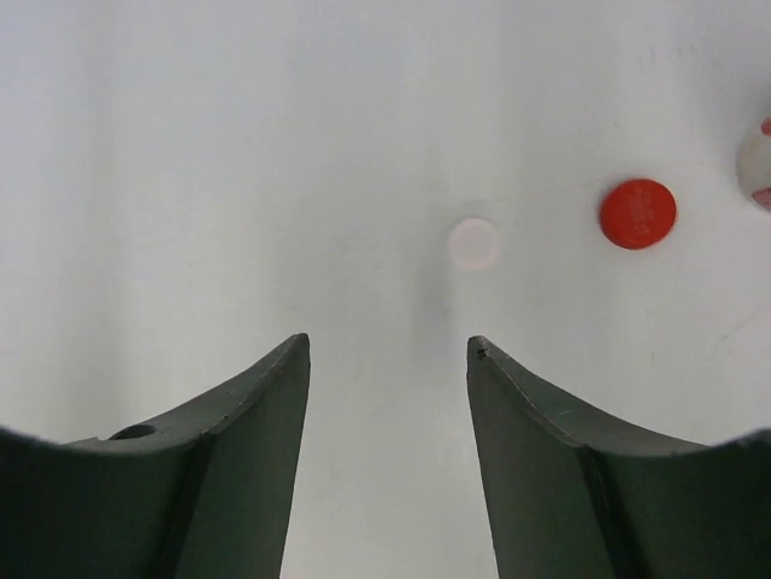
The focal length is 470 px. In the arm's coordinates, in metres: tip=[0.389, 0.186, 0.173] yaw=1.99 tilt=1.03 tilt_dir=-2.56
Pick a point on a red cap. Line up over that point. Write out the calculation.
Red cap: at (639, 214)
Going straight down, the gripper lands at: (453, 347)
Gap right in the picture: about 0.109 m
Gap up in the picture: about 0.075 m
Picture right, in the arm's axes = (cos(yaw), sin(yaw)) = (cos(1.99), sin(1.99)) = (-0.407, 0.913)
Picture up, in the arm's axes = (-sin(yaw), cos(yaw)) = (-0.913, -0.407)
Move = gap right * picture right + gap up * picture up = 0.109 * (-0.407, 0.913) + 0.075 * (-0.913, -0.407) = (-0.113, 0.069) m
Goal = tip + move = (0.389, 0.186) + (-0.113, 0.069) = (0.276, 0.255) m
Length of the move = sqrt((-0.113)^2 + 0.069^2) = 0.132 m
Lined up before moving (within 0.02 m)? 0.132 >= 0.02, so no
